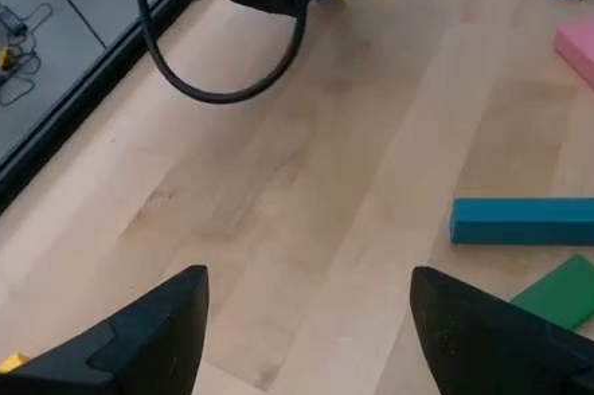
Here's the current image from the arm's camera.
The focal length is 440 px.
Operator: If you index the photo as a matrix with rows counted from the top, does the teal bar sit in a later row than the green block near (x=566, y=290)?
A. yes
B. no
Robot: B
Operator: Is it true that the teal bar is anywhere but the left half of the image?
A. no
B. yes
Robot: B
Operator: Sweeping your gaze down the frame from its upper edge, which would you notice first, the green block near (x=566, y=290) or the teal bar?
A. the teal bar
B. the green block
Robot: A
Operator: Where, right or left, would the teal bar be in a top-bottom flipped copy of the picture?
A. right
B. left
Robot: A
